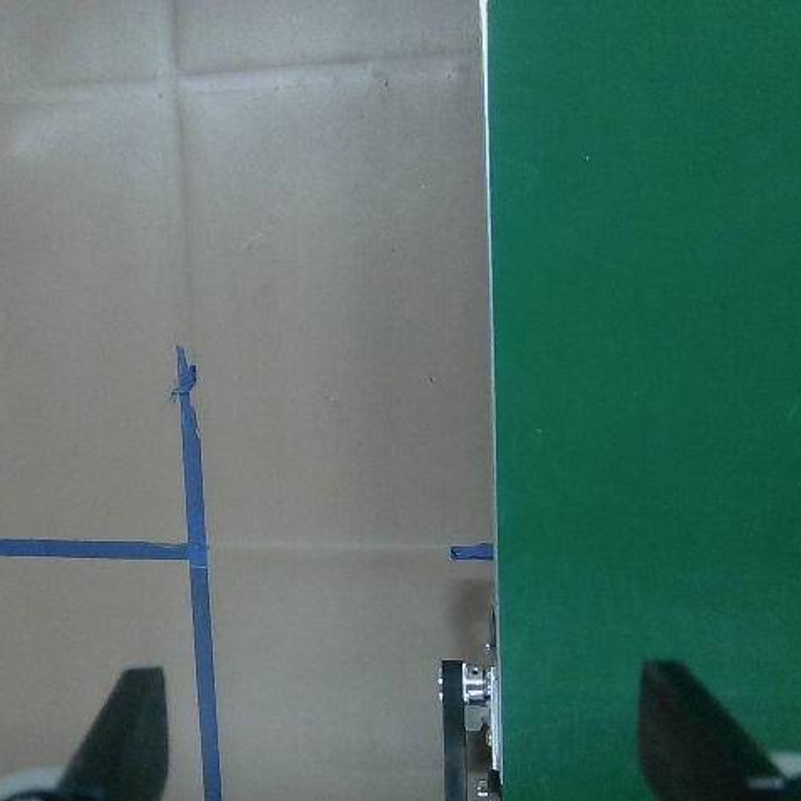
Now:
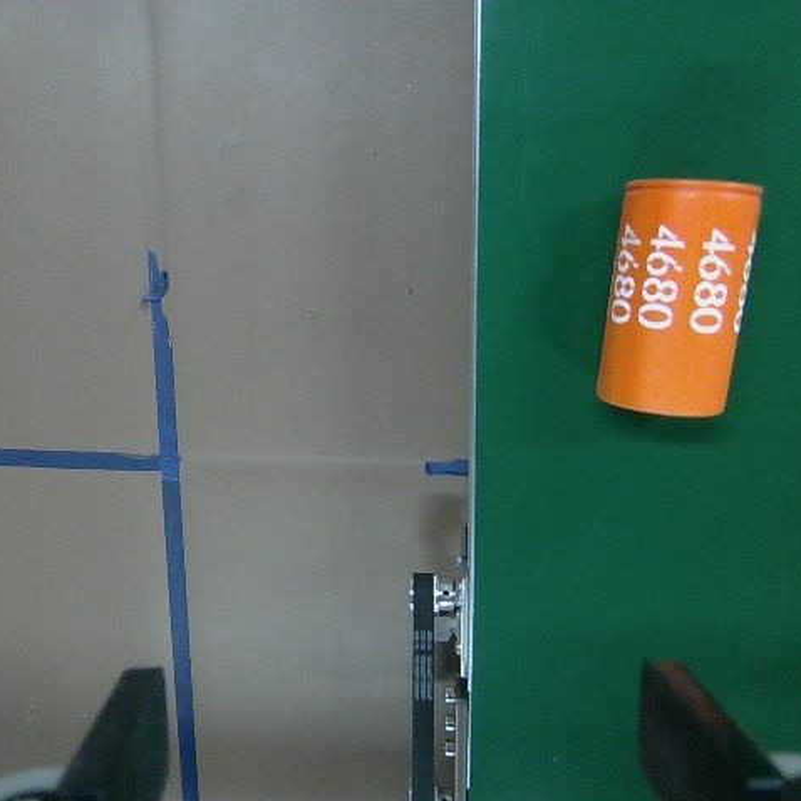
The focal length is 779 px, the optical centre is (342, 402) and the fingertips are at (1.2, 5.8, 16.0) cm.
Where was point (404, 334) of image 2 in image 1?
[426, 420]
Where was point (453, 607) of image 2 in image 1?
[483, 696]
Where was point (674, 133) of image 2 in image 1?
[678, 228]
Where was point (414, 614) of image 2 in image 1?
[444, 703]
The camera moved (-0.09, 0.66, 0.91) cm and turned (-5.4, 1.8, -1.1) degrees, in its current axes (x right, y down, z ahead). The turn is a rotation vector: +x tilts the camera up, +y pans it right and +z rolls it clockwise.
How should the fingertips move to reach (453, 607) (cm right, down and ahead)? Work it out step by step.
Match in image 1: (483, 696)
Lens distortion: small
Without the rotation = (483, 696) rotated by (5.4, -1.8, 1.1) degrees = (449, 616)
Shift in y = 616 − 607 = 9 px, too small to triangulate
Depth ≈ 36.2 cm
Right of the camera = (x − centre x) × depth ÷ focal length = (453 − 342) × 36.2 ÷ 779 = 5.2 cm
Down from the camera = (y − centre y) × depth ÷ focal length = (607 − 402) × 36.2 ÷ 779 = 9.5 cm
From the fingertips = (right, down, depth) − fingertips = (5.2, 9.5, 36.2) − (1.2, 5.8, 16.0) = (4.0, 3.7, 20.2) cm
Between the fingers? no
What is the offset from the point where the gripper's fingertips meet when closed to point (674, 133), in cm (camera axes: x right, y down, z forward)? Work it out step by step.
Match in image 1: (678, 228)
Lens distortion: small
Without the rotation = (678, 228) rotated by (5.4, -1.8, 1.1) degrees = (661, 158)
Shift in y = 158 − 133 = 25 px
Pixels from centre = 158 − 402 = -244 px
Depth = (focal length × move down − pixels from centre × move ahead) ÷ shift = (779 × 0.66 − (-244) × 0.91) ÷ 25 = (514.14 − (-222.04)) ÷ 25 = 736.18 ÷ 25 = 29.4 cm
Right of the camera = (x − centre x) × depth ÷ focal length = (674 − 342) × 29.4 ÷ 779 = 12.5 cm
Down from the camera = (y − centre y) × depth ÷ focal length = (133 − 402) × 29.4 ÷ 779 = -10.2 cm
From the fingertips = (right, down, depth) − fingertips = (12.5, -10.2, 29.4) − (1.2, 5.8, 16.0) = (11.3, -16.0, 13.4) cm
Between the fingers? no
